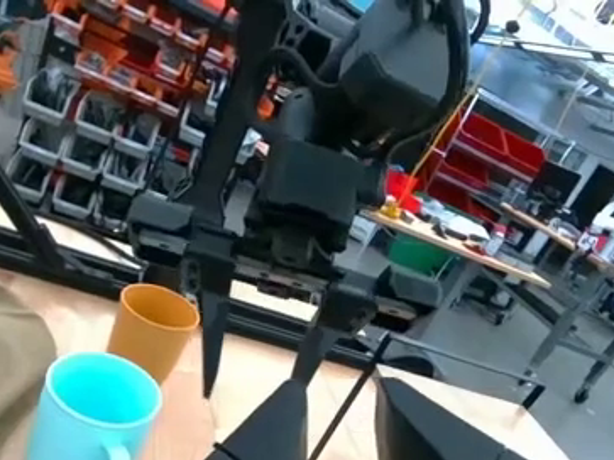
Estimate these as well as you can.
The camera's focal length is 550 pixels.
To sit at the horizontal centre of the frame, the orange cup should move right.
Vertical direction in the photo, the blue mug to the orange cup: up.
Best lateral move for the gripper to line up with the blue mug: left.
